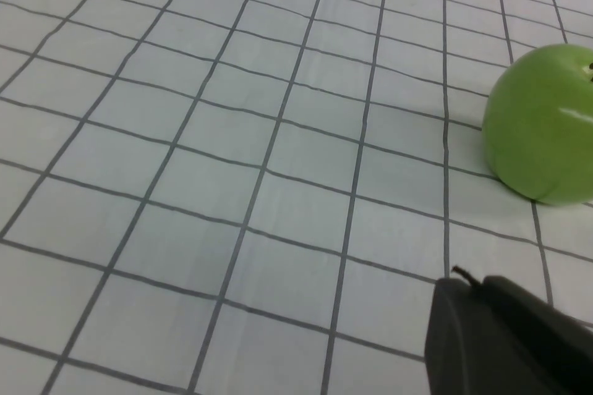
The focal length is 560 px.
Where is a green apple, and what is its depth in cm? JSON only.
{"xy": [566, 130], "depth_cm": 26.3}
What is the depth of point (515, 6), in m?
0.46
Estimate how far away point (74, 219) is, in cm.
24.1
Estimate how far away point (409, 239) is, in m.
0.26
